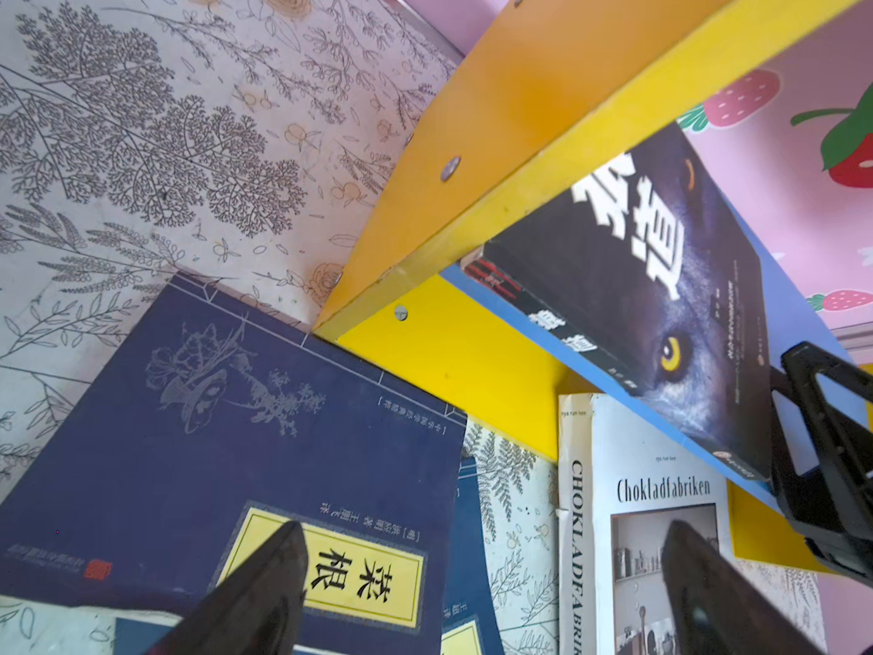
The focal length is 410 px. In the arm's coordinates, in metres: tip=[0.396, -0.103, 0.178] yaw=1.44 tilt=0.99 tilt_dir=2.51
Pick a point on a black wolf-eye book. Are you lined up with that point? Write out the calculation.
Black wolf-eye book: at (629, 267)
Going straight down, the gripper lands at: (307, 507)
Error right in the picture ≈ 0.084 m
Error up in the picture ≈ 0.094 m
Picture right, in the arm's axes = (cos(yaw), sin(yaw)) = (cos(1.44), sin(1.44)) = (0.130, 0.991)
Picture up, in the arm's axes = (-sin(yaw), cos(yaw)) = (-0.991, 0.130)
Move = error right × picture right + error up × picture up = 0.084 × (0.130, 0.991) + 0.094 × (-0.991, 0.130) = (-0.082, 0.095) m
New position = tip + move = (0.396, -0.103) + (-0.082, 0.095) = (0.314, -0.008) m
Length of the move = √((-0.082)² + 0.095²) = 0.125 m
Lined up (within 0.02 m)? 0.125 ≥ 0.02, so no
